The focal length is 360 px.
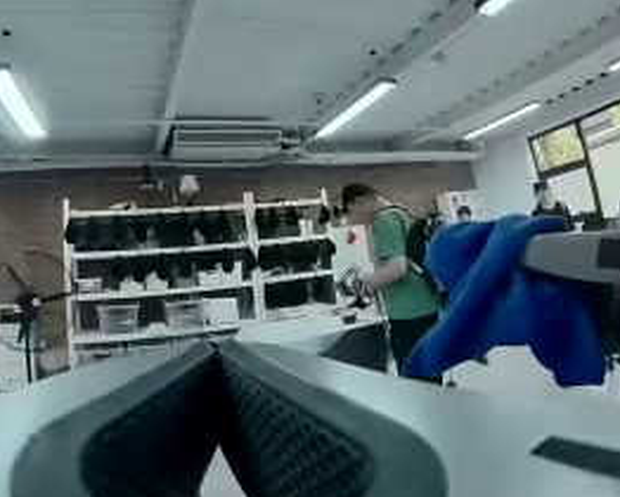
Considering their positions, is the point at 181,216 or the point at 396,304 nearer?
the point at 396,304

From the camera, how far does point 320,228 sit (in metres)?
4.550

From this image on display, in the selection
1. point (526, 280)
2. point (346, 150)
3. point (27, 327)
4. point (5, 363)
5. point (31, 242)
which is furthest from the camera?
point (346, 150)

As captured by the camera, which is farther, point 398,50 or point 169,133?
point 169,133

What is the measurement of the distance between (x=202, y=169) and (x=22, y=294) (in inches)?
107.23

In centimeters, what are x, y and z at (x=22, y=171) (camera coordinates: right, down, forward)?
(-336.1, -79.4, 327.5)

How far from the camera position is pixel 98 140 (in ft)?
11.807

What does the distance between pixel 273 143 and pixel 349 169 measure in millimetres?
1671

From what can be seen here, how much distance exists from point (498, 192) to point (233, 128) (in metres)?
4.579

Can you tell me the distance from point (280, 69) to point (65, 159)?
2.768m

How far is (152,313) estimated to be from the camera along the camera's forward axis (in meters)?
3.695

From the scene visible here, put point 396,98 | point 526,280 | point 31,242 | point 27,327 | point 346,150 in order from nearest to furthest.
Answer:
point 526,280
point 27,327
point 31,242
point 396,98
point 346,150

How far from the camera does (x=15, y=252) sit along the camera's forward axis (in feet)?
10.531

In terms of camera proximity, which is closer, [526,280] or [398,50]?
[526,280]

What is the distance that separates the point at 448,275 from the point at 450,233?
0.104 ft

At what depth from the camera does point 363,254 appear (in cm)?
477.9

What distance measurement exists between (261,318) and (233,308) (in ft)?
1.168

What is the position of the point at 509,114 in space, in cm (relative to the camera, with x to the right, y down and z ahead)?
(290.5, -174.0, 475.4)

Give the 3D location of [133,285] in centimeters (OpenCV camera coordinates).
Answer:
(-176.7, 43.3, 340.1)

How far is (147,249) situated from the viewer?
11.258ft

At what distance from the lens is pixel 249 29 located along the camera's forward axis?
2.315 metres

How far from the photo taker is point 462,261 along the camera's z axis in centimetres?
26.8

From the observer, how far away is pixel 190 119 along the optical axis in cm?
366.4
